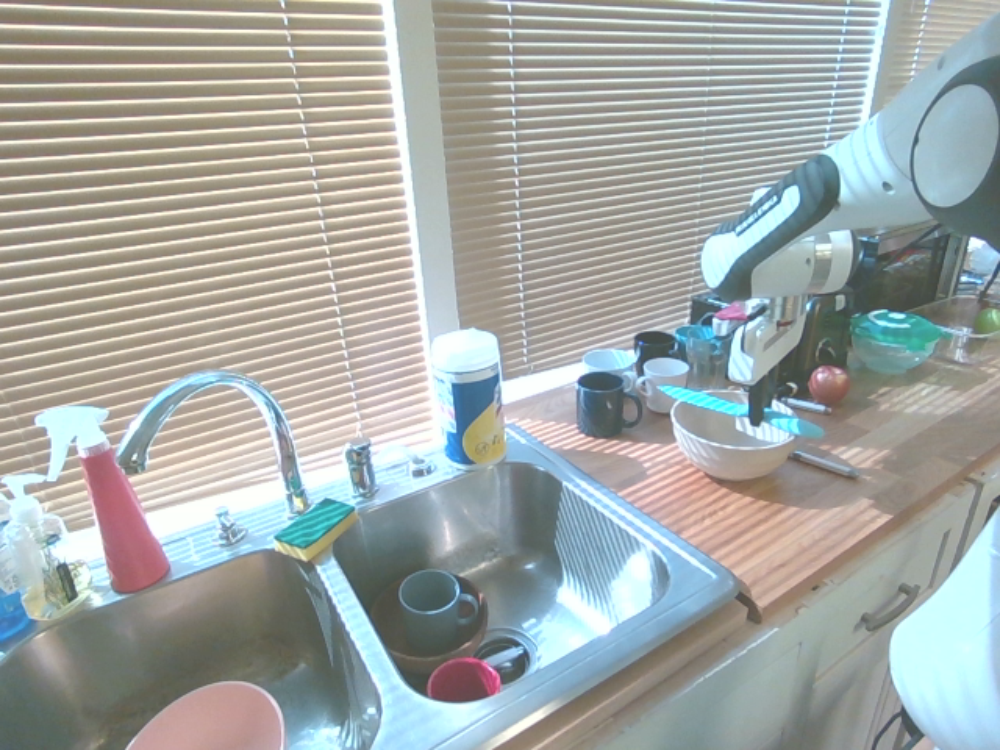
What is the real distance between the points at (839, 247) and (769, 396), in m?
0.281
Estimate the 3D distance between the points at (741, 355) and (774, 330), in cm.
7.4
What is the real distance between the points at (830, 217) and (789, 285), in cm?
16.6
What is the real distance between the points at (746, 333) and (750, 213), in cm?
20.3
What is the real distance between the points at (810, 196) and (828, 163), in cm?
3.1
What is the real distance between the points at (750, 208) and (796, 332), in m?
0.338
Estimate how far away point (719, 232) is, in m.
0.725
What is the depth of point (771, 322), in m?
0.841
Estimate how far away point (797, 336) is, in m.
0.933
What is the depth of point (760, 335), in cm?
81.2
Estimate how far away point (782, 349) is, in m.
0.890
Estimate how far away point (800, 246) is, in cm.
70.7
